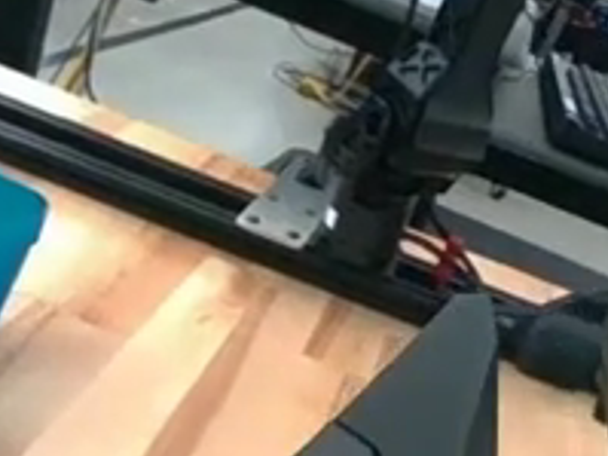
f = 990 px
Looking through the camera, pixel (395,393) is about 8.0 cm away.
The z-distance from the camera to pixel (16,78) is 86.8 cm.
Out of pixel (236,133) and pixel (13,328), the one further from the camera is pixel (236,133).
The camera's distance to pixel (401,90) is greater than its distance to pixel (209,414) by 12.0 cm.
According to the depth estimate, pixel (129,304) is 60.2 cm from the camera.
